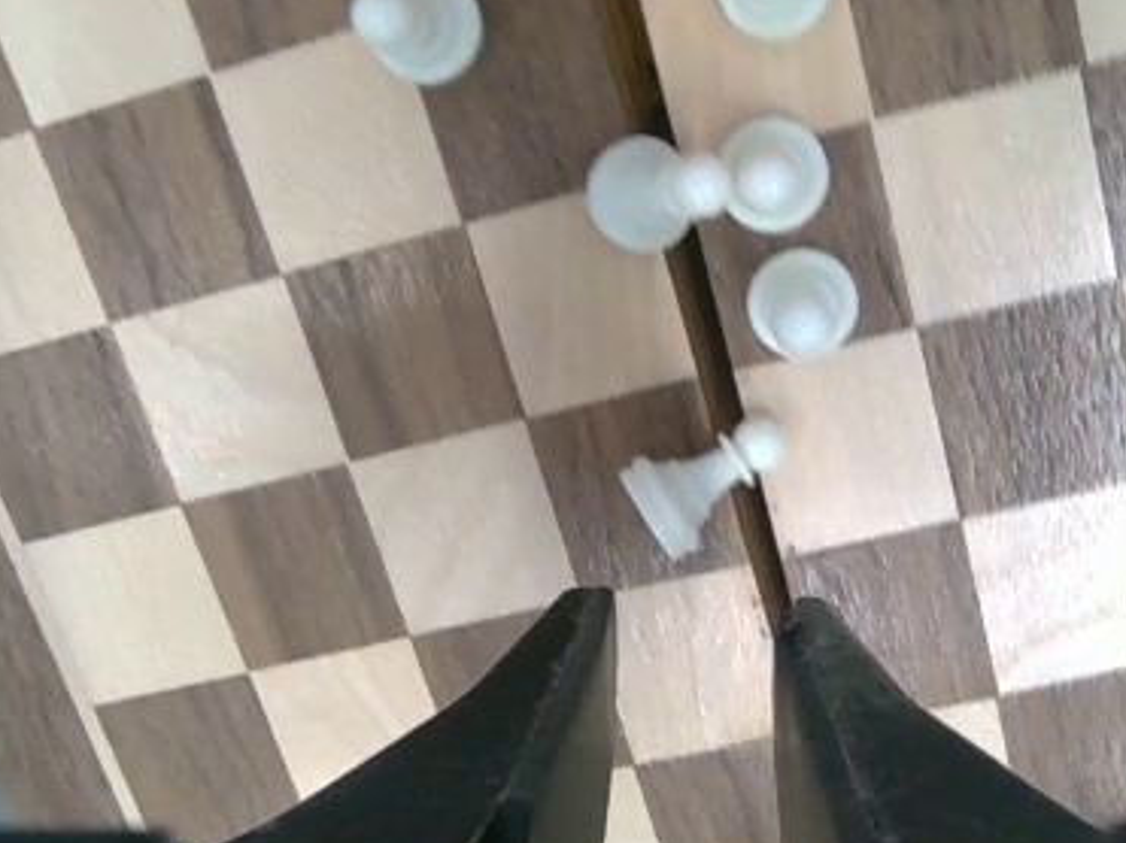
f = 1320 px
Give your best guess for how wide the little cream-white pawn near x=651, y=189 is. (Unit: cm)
1.8 centimeters

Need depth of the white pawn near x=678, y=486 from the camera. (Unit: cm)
19.2 centimeters

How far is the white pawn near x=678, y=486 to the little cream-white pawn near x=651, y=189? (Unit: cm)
4.3 centimeters

